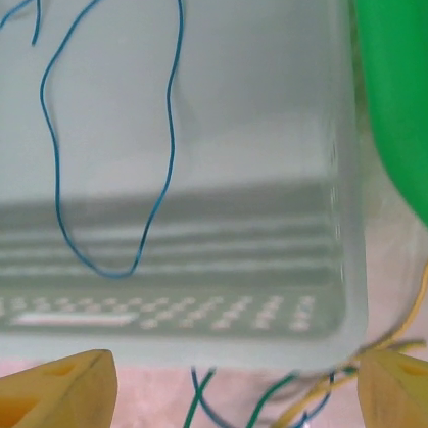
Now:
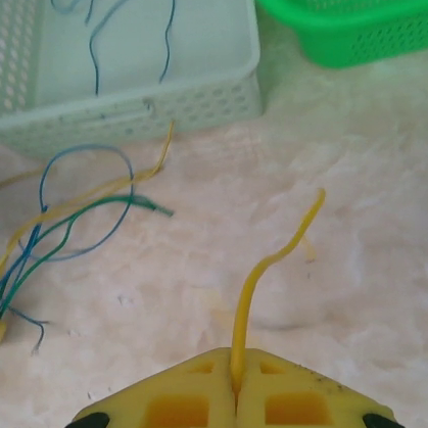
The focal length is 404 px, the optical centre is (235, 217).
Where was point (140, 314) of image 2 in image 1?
out of view
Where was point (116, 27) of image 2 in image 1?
[84, 59]
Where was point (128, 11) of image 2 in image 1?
[101, 28]
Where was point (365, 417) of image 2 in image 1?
on the gripper
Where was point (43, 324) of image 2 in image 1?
out of view
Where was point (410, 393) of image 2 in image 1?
out of view
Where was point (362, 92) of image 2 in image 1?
out of view
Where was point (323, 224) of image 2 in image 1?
out of view
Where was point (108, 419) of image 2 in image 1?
on the gripper
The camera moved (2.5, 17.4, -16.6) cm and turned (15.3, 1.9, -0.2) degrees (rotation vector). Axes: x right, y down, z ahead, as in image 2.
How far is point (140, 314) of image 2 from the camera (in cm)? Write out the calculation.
In image 1: out of view, so can't triangulate
Depth by eye ≈ 32.7 cm
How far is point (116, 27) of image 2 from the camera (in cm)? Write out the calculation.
In image 1: (84, 59)
Lens distortion: small
Without the rotation = (84, 59) rotated by (-15.3, -1.9, 0.2) degrees = (79, 172)
Shift in y = 172 − 27 = 145 px
Pixels from centre = 172 − 217 = -45 px
Depth = (focal length × move down − pixels from centre × move ahead) ÷ shift = (404 × 17.4 − (-45) × (-16.6)) ÷ 145 = (7029.6 − 747) ÷ 145 = 6282.6 ÷ 145 = 43.3 cm
